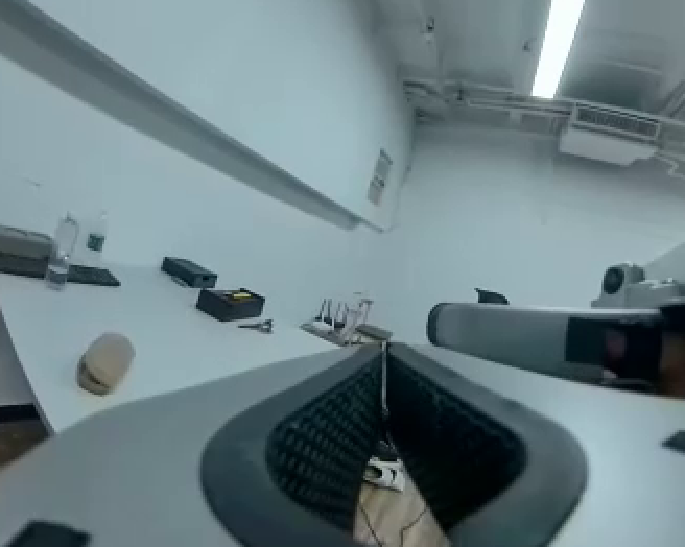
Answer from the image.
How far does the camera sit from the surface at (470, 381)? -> 8.8cm
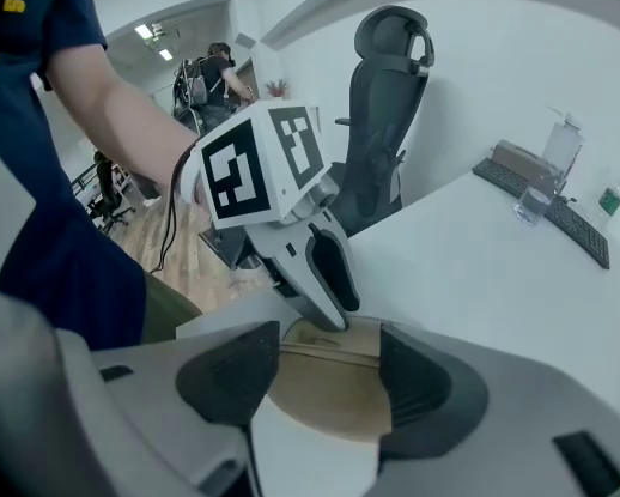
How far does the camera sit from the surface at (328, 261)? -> 19.2cm
